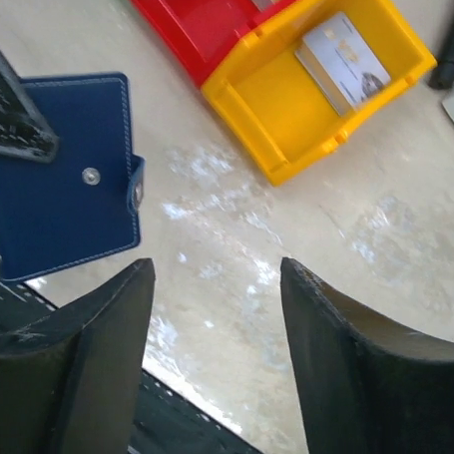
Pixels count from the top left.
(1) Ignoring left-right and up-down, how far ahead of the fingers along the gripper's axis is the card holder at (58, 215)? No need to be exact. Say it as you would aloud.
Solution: Five centimetres.
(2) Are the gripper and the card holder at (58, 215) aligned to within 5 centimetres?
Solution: No.
